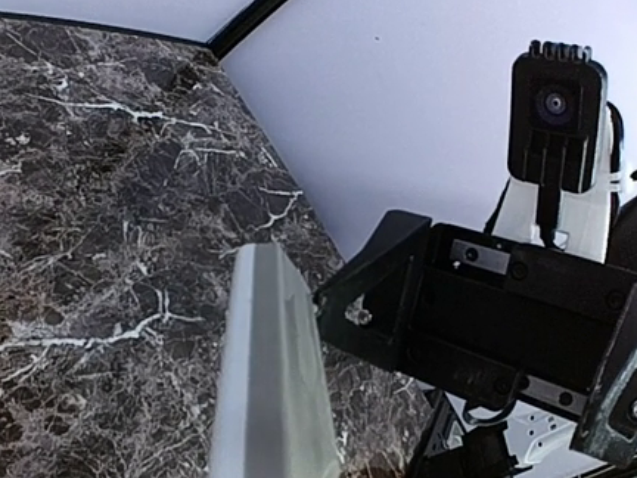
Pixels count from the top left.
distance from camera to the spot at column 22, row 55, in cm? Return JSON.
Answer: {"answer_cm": 44.2}
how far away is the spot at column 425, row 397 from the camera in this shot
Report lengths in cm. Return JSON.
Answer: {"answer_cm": 77.9}
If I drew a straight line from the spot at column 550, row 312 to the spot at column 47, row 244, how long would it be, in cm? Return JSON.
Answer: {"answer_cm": 36.1}
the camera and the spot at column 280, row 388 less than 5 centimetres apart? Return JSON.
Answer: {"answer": false}
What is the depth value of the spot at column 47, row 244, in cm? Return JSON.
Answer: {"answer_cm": 36.8}
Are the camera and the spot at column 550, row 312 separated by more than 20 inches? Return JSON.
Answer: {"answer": false}
